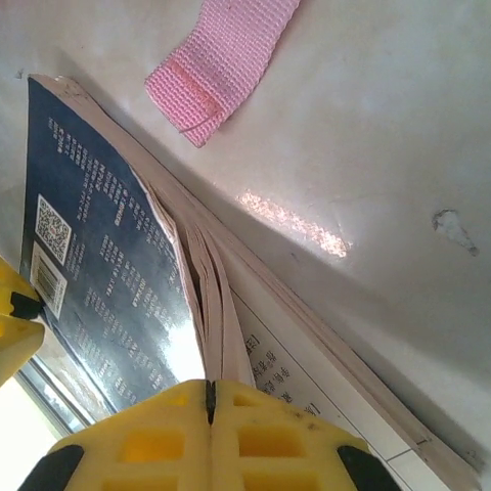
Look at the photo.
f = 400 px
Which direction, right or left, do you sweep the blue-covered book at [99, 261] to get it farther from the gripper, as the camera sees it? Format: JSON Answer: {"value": "left"}
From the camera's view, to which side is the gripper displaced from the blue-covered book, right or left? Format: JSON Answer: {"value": "right"}
